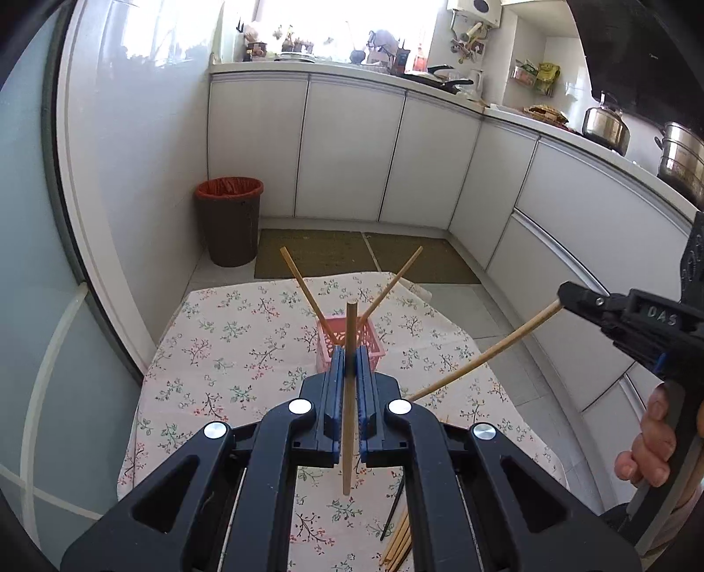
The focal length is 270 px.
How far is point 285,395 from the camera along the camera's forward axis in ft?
1.200

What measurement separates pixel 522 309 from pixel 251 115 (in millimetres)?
1285

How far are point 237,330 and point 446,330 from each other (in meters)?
0.405

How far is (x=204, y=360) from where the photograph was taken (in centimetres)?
38.4

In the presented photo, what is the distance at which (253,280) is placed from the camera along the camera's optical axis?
944 millimetres

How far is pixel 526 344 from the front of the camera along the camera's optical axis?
34.65 inches

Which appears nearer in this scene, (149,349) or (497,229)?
(149,349)

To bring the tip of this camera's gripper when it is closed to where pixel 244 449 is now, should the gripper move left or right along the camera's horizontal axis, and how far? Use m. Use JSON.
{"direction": "left", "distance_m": 0.029}

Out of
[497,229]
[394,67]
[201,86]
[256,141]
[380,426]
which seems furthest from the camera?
[394,67]

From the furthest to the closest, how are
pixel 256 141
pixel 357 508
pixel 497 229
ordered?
pixel 497 229 > pixel 256 141 > pixel 357 508

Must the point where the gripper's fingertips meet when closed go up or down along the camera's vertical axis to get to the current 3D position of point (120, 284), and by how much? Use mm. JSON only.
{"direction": "up", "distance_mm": 39}

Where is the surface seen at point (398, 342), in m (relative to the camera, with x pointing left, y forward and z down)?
(-0.086, 0.487, 0.100)

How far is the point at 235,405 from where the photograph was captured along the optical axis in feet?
1.102

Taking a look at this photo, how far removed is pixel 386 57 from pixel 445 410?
1636 millimetres

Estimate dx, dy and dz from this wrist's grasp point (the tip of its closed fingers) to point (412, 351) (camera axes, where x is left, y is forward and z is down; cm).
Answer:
(-10.8, 34.1, 8.0)

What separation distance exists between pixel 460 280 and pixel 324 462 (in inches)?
47.80

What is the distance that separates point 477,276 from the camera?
121.5 centimetres

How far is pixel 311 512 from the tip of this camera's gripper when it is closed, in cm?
26.3

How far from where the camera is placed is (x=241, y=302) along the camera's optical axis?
49.1 centimetres

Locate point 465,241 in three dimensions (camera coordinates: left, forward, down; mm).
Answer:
(-557, 1238, -225)

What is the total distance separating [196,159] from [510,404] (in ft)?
3.882

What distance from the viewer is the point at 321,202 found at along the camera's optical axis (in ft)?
3.854

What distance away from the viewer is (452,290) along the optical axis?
1096 millimetres

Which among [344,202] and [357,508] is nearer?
[357,508]

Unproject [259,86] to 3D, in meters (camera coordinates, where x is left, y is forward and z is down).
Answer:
(0.353, 0.784, -0.767)

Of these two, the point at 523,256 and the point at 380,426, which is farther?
the point at 523,256

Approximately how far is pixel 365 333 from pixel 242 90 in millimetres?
1012
